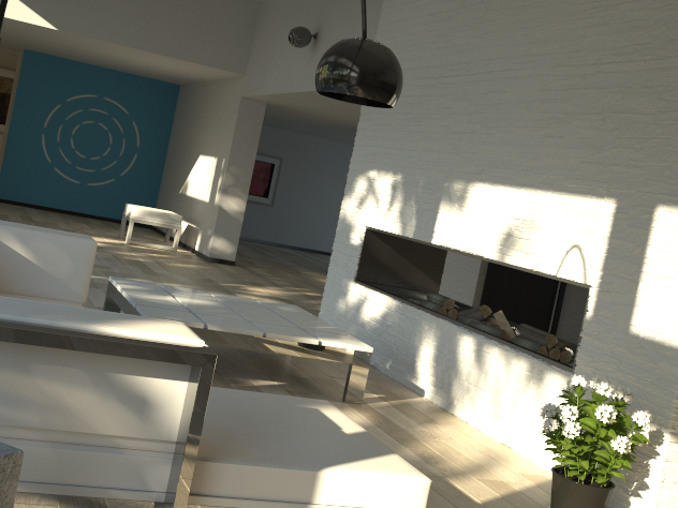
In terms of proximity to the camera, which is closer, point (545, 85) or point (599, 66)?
point (599, 66)

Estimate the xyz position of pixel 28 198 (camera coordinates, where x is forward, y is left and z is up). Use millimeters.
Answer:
(13434, 4444, 789)

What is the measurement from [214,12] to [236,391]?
8.27 meters

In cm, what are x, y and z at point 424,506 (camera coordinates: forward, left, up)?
(257, -22, -67)

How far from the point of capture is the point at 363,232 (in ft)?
22.3

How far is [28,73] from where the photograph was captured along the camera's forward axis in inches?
520

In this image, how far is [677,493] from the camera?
3899 millimetres

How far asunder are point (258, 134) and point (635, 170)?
7215mm

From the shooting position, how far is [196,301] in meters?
5.39

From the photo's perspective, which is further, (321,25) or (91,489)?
(321,25)

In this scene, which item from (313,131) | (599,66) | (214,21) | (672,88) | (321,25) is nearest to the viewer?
(672,88)

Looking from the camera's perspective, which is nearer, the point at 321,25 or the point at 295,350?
the point at 295,350

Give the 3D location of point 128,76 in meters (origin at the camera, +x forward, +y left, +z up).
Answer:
(13.72, 3.09, 2.60)

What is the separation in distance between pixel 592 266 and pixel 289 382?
5.84 ft

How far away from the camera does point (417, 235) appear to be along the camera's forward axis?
6.01m

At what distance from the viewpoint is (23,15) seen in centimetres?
988

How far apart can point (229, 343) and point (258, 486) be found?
240cm

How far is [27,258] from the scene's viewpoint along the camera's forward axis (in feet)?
13.1

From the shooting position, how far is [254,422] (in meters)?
2.74

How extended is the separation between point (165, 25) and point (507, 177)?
636 centimetres

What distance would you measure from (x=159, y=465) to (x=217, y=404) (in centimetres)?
59

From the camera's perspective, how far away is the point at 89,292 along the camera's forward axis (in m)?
6.92

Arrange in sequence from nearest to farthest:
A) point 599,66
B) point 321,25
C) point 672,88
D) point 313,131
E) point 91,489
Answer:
1. point 91,489
2. point 672,88
3. point 599,66
4. point 321,25
5. point 313,131
